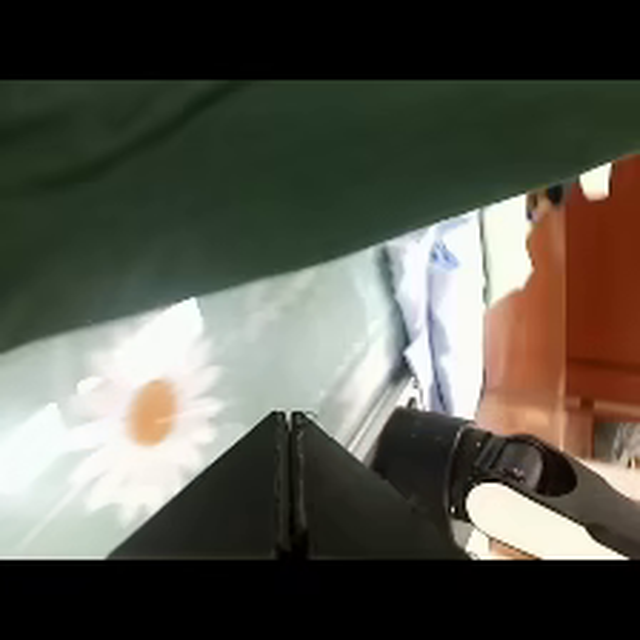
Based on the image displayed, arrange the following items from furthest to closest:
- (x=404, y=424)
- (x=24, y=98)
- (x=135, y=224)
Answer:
(x=404, y=424)
(x=135, y=224)
(x=24, y=98)

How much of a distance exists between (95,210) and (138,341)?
7.6cm

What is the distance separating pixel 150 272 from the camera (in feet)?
1.205

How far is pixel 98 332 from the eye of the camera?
34.4 centimetres

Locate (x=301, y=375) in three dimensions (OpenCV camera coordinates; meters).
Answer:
(0.003, 0.034, 0.519)

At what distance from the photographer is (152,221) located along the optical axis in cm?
36.1

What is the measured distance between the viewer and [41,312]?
1.024 feet

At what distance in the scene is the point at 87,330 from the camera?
13.26 inches

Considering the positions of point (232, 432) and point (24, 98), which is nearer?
point (24, 98)

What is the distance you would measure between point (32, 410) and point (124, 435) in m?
0.064

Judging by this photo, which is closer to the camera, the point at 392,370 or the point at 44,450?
the point at 44,450

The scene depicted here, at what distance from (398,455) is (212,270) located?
0.272 m

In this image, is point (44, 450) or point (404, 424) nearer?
point (44, 450)

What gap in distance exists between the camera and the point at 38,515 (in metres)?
0.326

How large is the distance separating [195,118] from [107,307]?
4.50 inches

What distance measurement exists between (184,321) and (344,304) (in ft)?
0.648

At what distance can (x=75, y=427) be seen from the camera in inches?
13.35

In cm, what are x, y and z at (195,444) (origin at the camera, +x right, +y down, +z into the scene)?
(-6.3, 7.0, 42.2)

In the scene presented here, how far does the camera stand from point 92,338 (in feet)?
1.118

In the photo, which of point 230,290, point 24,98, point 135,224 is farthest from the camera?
point 230,290

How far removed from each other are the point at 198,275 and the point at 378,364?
0.905 ft

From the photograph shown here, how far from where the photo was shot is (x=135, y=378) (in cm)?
37.0

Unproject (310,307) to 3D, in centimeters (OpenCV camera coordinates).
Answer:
(0.9, -1.8, 51.7)
